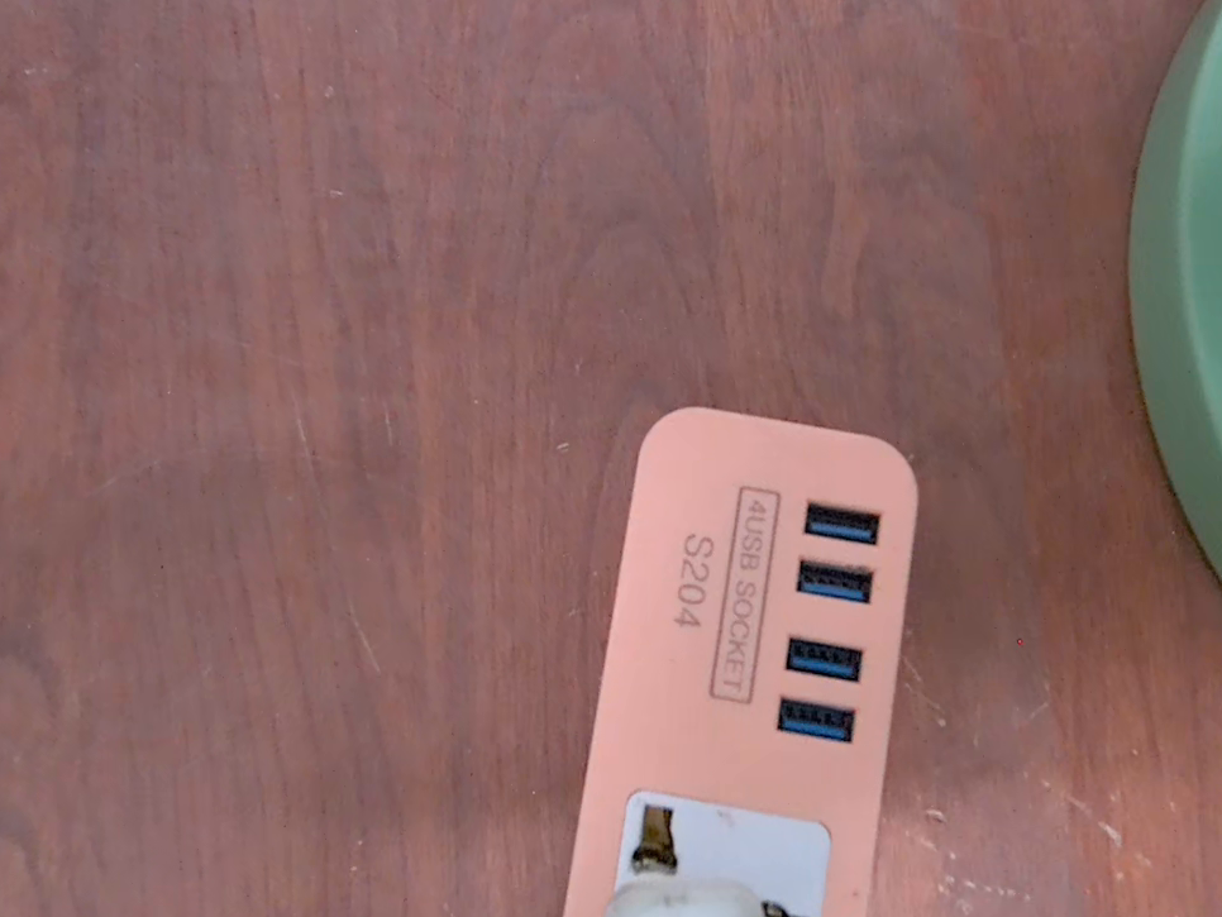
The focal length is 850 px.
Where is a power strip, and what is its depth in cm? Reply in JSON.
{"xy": [760, 597], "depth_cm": 17.9}
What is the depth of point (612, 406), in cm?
18.7
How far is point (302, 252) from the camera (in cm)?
19.3
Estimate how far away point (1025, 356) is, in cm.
18.6
